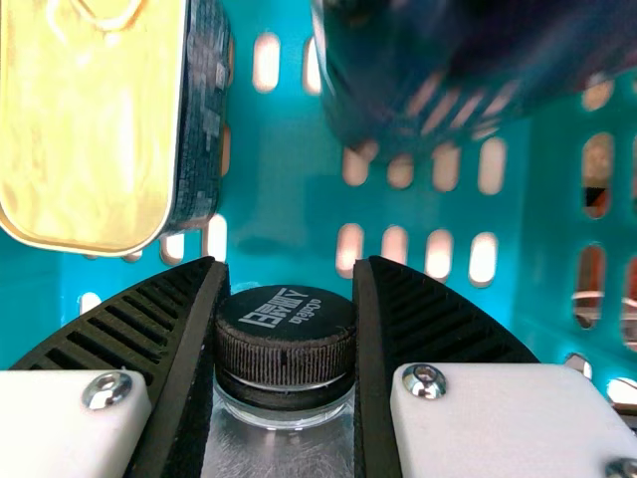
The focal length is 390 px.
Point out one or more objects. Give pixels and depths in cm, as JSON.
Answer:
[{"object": "black cap", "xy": [289, 324], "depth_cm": 9.8}]

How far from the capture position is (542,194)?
143 mm

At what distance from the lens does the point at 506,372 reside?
6.9 cm

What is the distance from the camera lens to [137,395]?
6.4 cm

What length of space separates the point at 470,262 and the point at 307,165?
7.7 cm

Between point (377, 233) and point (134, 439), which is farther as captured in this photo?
point (377, 233)

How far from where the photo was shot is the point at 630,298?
106 millimetres

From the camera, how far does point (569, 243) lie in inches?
5.07

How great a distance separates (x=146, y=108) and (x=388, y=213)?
0.095 meters

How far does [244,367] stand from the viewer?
9.3 centimetres

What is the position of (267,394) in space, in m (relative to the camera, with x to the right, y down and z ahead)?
(-0.012, 0.038, 0.092)

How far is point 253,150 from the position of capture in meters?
0.157

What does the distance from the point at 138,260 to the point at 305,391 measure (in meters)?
0.105

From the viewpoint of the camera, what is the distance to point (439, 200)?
6.12 inches

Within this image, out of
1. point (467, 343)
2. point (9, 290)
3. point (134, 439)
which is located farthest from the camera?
point (9, 290)

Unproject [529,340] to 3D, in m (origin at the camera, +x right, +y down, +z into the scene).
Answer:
(0.080, 0.041, 0.146)

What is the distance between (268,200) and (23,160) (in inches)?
3.18

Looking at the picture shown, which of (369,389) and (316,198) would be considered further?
(316,198)
